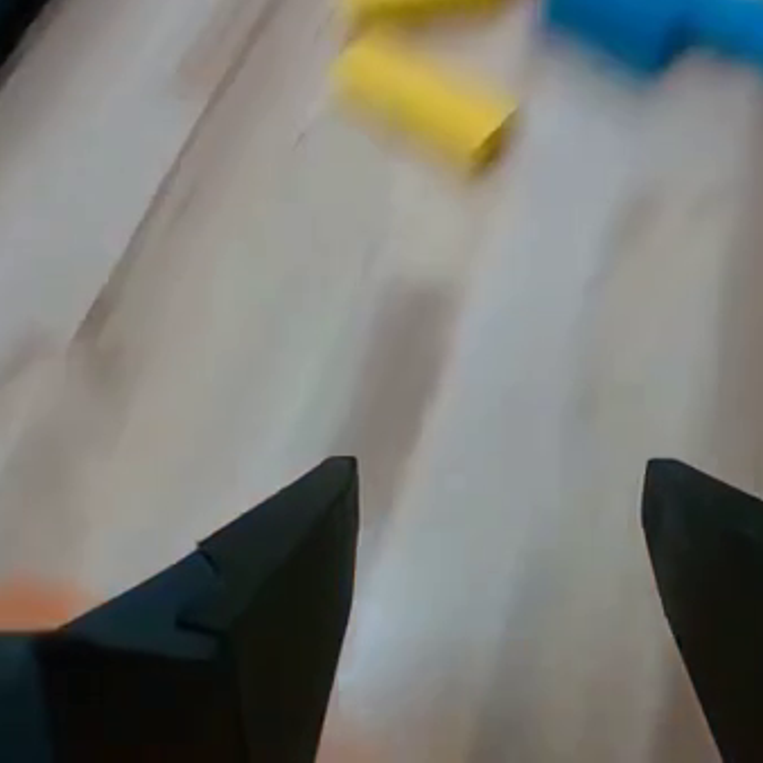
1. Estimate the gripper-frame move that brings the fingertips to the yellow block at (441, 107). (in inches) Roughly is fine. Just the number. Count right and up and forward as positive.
(0, 2, 8)
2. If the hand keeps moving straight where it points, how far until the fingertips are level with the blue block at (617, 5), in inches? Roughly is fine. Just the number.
9
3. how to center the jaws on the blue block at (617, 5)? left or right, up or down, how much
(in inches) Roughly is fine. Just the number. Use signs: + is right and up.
(3, 4)
